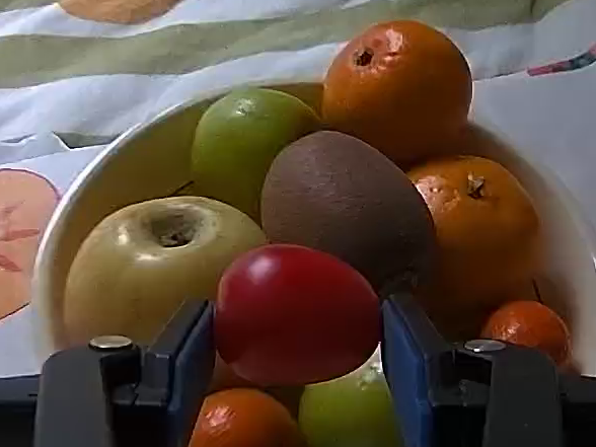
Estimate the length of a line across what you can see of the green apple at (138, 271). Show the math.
Actual size ≈ 6.3 cm
Edge pixels: (62, 323), (234, 207)
Apparent size = √((234 − 62)² + (323 − 207)²) = 207 px
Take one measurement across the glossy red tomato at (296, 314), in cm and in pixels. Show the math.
Actual size ≈ 2.7 cm
Edge pixels: (296, 245), (296, 383)
Apparent size = 383 − 245 = 138 px
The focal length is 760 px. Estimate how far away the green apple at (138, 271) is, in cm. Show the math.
Depth = focal length × actual size / apparent size = 760 × 6.3 / 207 = 23.1 cm
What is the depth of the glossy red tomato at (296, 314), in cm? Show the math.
Depth = focal length × actual size / apparent size = 760 × 2.7 / 138 = 14.9 cm
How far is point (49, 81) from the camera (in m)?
0.641
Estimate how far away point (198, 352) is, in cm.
12.8
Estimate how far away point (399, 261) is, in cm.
21.9
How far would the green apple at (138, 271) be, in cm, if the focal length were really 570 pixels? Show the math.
Depth = focal length × actual size / apparent size = 570 × 6.3 / 207 = 17.3 cm
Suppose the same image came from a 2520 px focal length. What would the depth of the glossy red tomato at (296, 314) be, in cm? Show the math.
Depth = focal length × actual size / apparent size = 2520 × 2.7 / 138 = 49.3 cm
